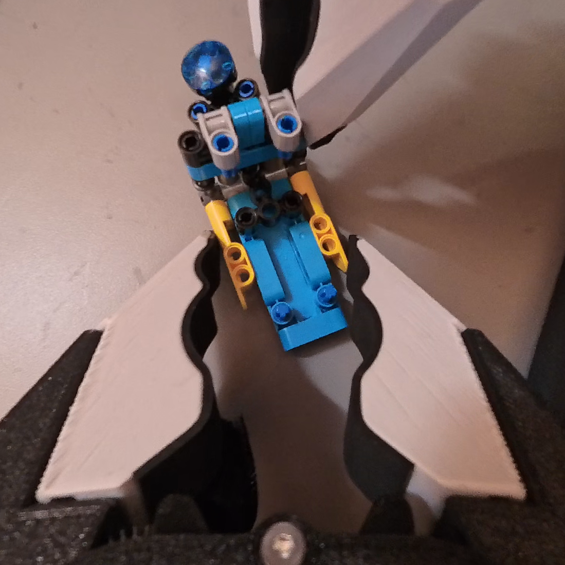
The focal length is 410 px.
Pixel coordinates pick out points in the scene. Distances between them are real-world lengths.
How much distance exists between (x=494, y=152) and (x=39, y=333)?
185 millimetres

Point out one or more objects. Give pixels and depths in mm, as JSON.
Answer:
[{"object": "small brick model", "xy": [266, 213], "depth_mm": 139}, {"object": "grey table", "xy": [9, 267], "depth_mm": 151}]

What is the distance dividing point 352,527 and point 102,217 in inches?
5.47

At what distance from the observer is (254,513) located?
0.134 m

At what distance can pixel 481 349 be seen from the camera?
0.086 m

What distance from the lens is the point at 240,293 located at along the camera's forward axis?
0.136m

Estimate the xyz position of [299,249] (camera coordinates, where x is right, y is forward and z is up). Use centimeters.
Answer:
(0.6, 14.1, 1.1)

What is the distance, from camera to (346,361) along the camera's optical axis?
0.146 m

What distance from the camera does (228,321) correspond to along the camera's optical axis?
148 mm

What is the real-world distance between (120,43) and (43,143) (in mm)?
53

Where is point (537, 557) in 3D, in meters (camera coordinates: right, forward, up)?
(0.034, 0.054, -0.036)

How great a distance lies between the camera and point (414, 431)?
7.0cm

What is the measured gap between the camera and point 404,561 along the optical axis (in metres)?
0.050

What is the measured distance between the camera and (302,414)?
5.57 inches
